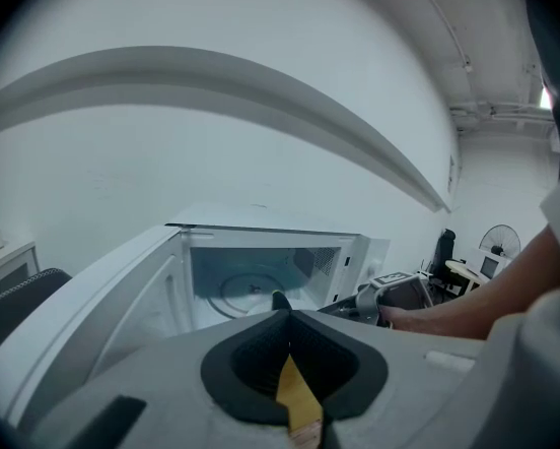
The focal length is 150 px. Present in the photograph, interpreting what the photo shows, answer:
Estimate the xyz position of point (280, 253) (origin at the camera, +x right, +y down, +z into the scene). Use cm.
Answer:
(0.1, 10.5, 54.9)

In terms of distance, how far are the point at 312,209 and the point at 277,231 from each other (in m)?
0.599

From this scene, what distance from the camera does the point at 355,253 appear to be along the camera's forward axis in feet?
1.051

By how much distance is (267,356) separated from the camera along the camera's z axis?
0.072 metres

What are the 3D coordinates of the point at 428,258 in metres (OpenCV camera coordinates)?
(2.843, 0.603, 2.151)

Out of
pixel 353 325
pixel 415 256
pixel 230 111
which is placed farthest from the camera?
pixel 415 256

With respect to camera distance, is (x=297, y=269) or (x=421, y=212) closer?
(x=297, y=269)

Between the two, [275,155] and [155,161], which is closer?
[155,161]

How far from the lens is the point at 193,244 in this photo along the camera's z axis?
0.631ft

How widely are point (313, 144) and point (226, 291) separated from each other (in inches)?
29.22

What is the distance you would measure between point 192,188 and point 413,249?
2.381m

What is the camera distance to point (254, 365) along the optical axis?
0.206 ft

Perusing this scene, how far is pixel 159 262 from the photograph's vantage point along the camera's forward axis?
0.377 ft

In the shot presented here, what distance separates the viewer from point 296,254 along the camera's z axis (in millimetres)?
485

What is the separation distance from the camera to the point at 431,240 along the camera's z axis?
1.964 m

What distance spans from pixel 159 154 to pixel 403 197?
1759 mm

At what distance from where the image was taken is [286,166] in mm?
689

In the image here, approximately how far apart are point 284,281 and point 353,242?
252 millimetres

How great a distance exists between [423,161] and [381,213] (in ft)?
2.147

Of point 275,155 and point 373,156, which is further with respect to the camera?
point 373,156

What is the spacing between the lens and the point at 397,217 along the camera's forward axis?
1211 millimetres

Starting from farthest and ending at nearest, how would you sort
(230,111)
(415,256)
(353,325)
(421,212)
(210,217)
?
(415,256) > (421,212) > (230,111) > (210,217) > (353,325)

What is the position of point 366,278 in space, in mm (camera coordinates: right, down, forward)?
(206, 128, 318)
